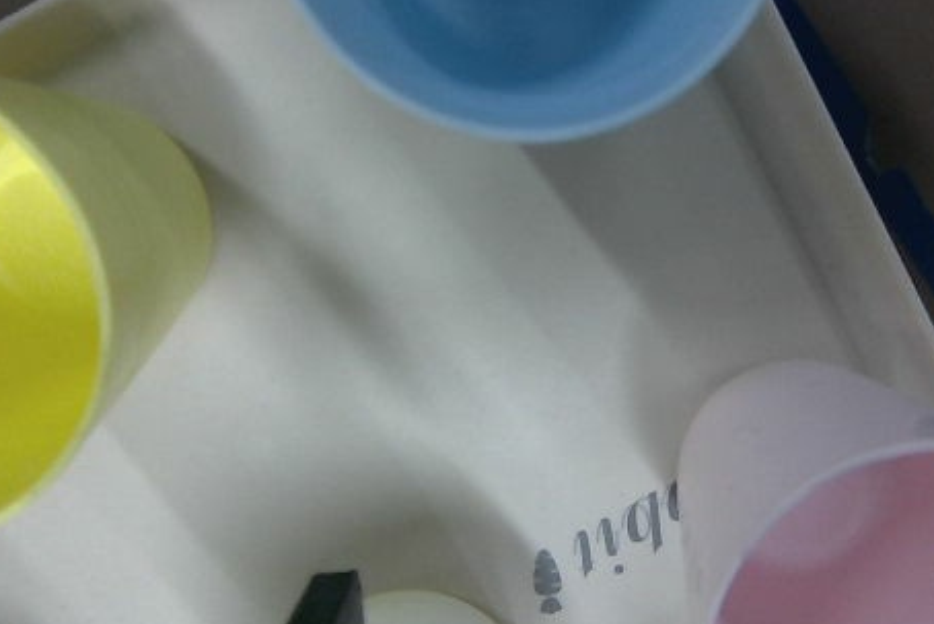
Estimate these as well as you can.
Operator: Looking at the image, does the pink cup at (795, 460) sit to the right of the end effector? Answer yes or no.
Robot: Yes.
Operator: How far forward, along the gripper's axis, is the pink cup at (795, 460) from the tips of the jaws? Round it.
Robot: ~1 cm.
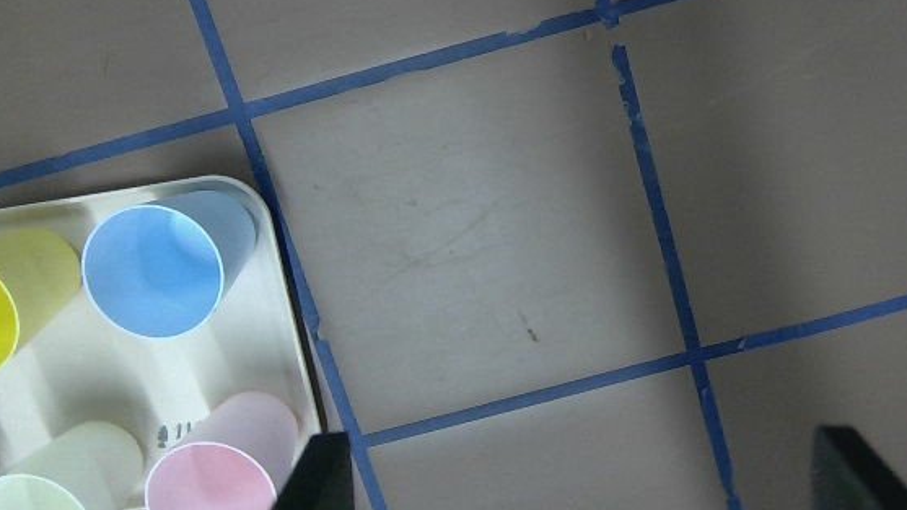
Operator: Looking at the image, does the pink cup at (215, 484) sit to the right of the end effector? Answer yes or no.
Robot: No.
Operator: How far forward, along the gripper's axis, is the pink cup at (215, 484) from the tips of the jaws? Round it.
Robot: ~30 cm.
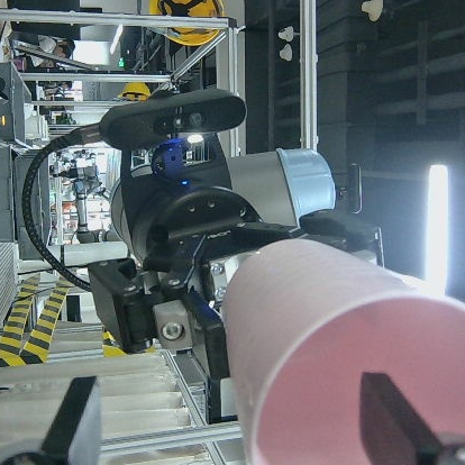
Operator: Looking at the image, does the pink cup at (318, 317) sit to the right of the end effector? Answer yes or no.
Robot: Yes.
